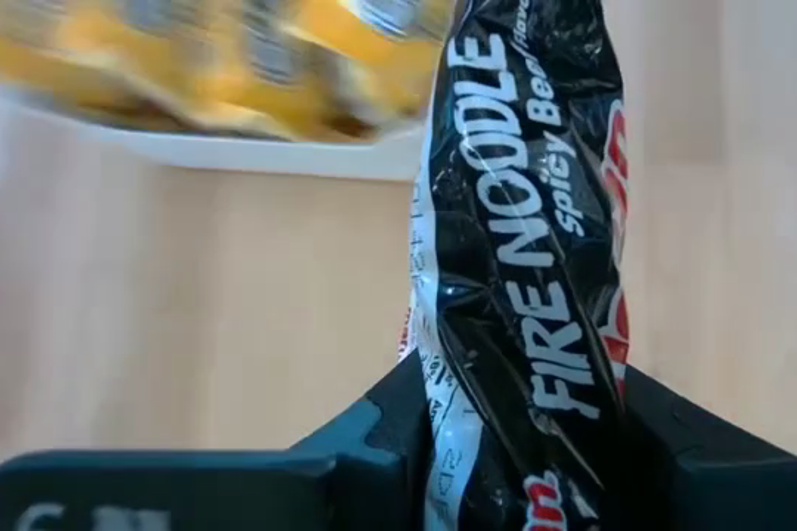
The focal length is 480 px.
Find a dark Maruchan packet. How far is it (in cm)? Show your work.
Pixel: (518, 323)
Endpoints: (411, 264), (617, 264)
Apparent span = 617 - 411 = 206 px
Physical span ≈ 3.1 cm
Distance from the camera = focal length * physical span / apparent span = 480 * 3.1 / 206 = 7.2 cm
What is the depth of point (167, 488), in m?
0.04
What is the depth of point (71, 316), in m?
0.26
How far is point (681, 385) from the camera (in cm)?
24.3
